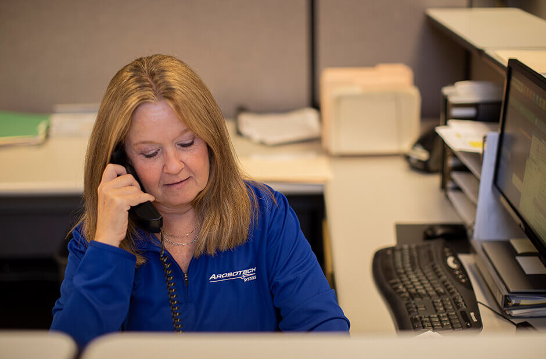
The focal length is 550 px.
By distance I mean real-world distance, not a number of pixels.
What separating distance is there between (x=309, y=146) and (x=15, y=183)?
1051 millimetres

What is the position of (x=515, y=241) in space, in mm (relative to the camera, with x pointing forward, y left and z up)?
(1264, -553, -142)

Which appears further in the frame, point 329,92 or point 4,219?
point 4,219

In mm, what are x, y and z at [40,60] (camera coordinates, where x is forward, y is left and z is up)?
(2352, 988, 507)

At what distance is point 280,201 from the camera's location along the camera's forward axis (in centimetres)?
113

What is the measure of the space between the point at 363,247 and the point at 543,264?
0.47m

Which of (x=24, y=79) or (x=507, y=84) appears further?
(x=24, y=79)

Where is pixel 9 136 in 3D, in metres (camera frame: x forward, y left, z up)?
(2.16, 1.03, 0.17)

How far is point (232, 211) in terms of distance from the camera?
42.4 inches

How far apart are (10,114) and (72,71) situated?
32 centimetres

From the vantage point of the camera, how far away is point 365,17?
7.47 ft

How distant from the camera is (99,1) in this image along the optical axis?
7.47 ft

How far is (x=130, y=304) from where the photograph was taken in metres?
1.04

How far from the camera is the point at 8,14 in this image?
89.8 inches

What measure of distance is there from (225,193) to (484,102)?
2.84ft

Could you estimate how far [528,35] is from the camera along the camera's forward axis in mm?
1492

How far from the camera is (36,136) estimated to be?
217cm

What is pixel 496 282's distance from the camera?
3.69 feet

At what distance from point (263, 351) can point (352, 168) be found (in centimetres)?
167

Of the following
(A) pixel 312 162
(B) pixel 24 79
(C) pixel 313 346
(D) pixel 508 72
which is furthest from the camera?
(B) pixel 24 79

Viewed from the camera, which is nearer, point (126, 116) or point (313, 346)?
point (313, 346)

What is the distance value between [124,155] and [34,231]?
70.7 inches

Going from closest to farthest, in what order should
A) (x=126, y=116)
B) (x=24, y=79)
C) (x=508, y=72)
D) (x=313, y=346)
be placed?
1. (x=313, y=346)
2. (x=126, y=116)
3. (x=508, y=72)
4. (x=24, y=79)
